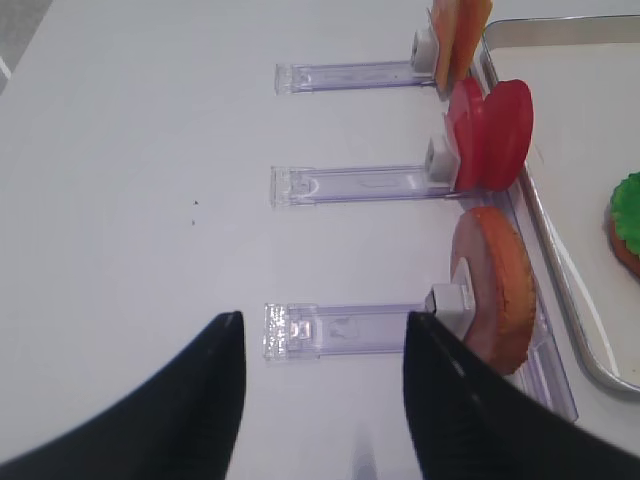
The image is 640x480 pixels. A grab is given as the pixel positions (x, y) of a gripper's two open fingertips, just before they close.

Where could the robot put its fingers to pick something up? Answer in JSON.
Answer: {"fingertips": [[438, 117], [543, 139]]}

